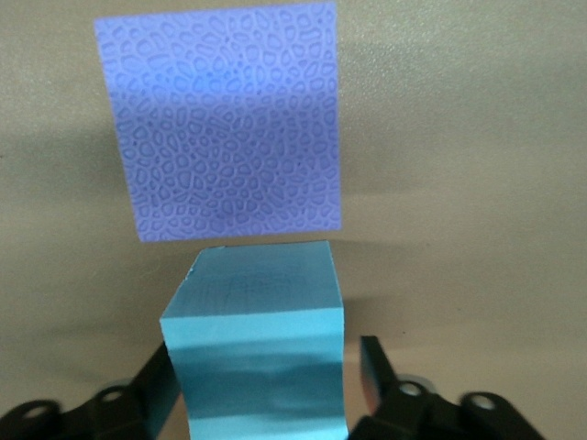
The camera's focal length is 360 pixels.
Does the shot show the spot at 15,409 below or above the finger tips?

The spot at 15,409 appears below the finger tips in the shot.

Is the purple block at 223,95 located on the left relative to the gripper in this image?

Yes.

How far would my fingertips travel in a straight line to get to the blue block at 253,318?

2.1 in away.

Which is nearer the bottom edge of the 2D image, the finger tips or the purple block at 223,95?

The finger tips are nearer the bottom of the 2D image than the purple block at 223,95.

